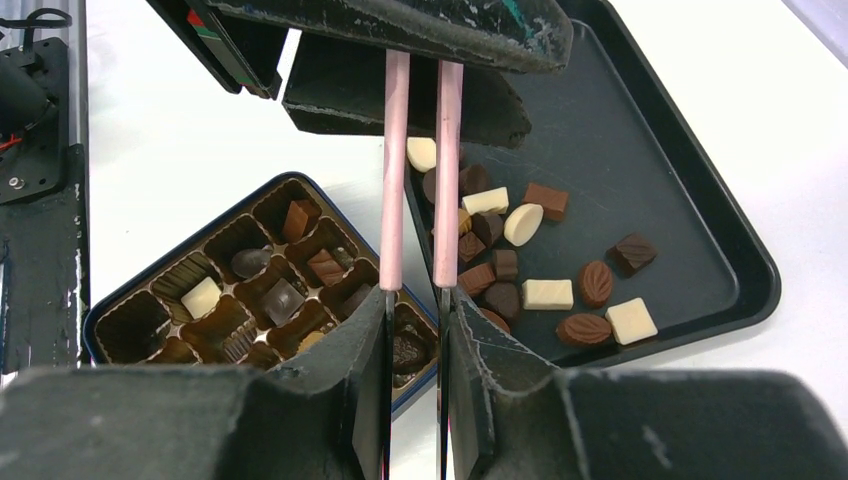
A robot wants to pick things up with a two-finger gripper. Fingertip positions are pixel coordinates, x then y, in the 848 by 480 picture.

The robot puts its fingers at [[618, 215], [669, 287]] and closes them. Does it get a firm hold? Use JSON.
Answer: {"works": true}

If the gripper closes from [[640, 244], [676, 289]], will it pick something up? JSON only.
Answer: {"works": false, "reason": "finger_hits_object"}

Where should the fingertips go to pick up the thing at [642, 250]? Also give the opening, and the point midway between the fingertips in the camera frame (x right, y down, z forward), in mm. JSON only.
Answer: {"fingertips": [[605, 223], [660, 290]], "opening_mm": 64, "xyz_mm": [164, 11, 335]}

